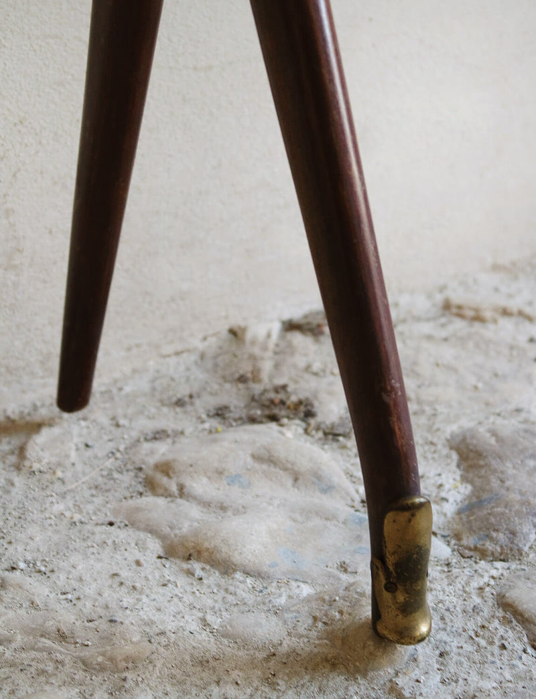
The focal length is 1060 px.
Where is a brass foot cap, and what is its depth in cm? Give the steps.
Position in the image: (404, 572)
Opposite edges: (398, 643), (411, 497)
Size in the image = √((411 - 398)² + (643 - 497)²) = 147 px
Physical size ≈ 6.3 cm
Depth = focal length × physical size / size in the image = 1060 × 6.3 / 147 = 45.4 cm
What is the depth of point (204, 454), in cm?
62.4
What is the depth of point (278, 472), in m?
0.61
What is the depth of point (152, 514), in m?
0.58
